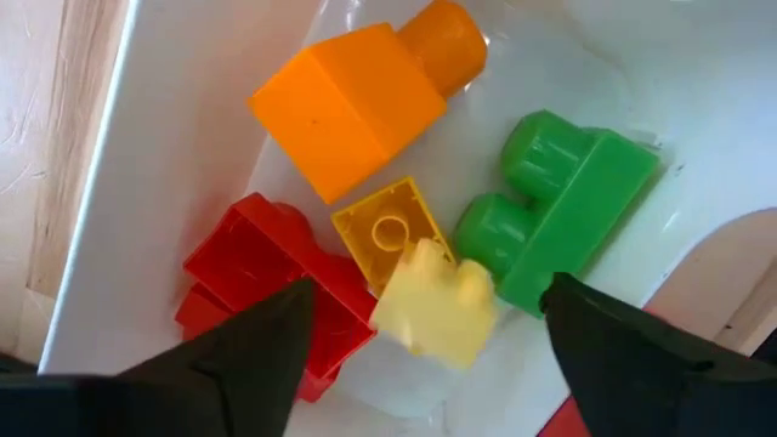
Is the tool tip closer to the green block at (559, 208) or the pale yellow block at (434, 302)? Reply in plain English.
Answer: Should be the pale yellow block.
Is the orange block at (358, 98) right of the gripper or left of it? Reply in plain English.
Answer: Left!
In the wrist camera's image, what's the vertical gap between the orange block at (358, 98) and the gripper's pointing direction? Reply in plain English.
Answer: Looks like 0.051 meters up.
